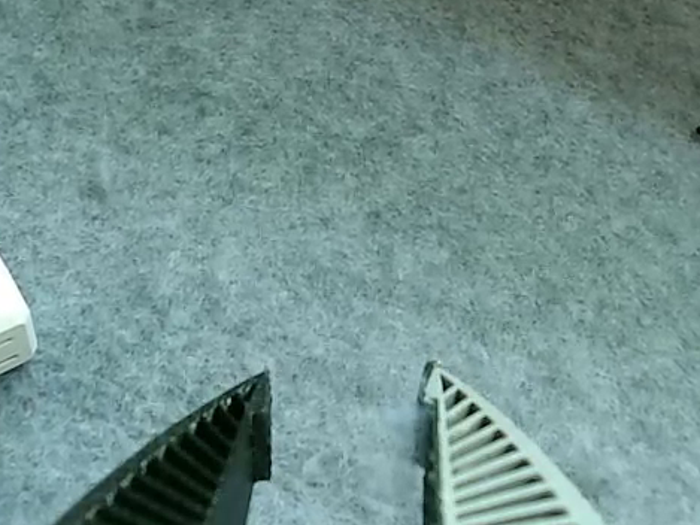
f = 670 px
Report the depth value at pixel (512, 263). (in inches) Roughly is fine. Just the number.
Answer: 9
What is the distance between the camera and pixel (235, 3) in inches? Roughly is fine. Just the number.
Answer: 9
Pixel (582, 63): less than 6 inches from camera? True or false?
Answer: False.
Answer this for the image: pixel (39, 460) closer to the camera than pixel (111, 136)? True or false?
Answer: True.
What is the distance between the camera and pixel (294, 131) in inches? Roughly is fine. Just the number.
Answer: 9
